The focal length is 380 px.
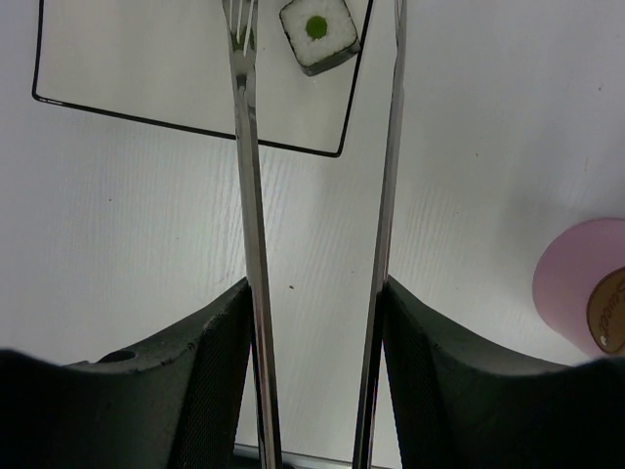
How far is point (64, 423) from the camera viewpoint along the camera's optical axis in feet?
0.14

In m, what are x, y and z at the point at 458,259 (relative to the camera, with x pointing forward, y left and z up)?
(0.310, -0.114, -0.019)

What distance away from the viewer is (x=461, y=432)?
63 millimetres

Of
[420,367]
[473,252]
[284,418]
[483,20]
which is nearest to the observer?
[420,367]

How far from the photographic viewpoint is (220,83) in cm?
27.4

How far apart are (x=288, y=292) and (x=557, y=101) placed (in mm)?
252

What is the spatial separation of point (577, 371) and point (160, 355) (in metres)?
0.07

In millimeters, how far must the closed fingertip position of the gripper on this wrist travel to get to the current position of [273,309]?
180

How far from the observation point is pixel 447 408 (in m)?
0.07

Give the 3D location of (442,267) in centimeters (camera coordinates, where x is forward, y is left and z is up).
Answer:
(31.1, -10.2, -2.5)

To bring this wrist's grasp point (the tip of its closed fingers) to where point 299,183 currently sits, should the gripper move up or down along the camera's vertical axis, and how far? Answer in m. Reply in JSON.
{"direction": "up", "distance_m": 0.059}

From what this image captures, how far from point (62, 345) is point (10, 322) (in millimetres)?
46

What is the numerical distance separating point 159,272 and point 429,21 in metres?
0.28

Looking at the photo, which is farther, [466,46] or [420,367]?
[466,46]

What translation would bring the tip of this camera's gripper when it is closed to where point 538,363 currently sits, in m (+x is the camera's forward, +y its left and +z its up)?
(-0.078, -0.043, -0.006)

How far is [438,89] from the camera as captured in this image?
0.28 meters

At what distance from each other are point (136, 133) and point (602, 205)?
36.5 centimetres

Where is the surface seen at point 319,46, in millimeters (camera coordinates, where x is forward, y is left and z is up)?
(242, -1, 121)

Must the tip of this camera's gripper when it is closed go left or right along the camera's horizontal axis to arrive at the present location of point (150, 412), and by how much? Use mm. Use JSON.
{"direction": "left", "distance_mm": 24}

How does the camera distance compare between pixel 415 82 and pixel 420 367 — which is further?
pixel 415 82

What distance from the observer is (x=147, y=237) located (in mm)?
306

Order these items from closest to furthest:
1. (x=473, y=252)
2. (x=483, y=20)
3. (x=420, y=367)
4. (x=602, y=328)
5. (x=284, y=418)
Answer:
(x=420, y=367)
(x=602, y=328)
(x=483, y=20)
(x=473, y=252)
(x=284, y=418)

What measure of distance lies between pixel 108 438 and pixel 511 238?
1.030ft

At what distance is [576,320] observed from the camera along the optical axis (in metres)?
0.26

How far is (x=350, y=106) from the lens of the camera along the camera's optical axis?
0.915 ft

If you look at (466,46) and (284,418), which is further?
(284,418)

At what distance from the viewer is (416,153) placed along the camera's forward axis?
29.0 centimetres
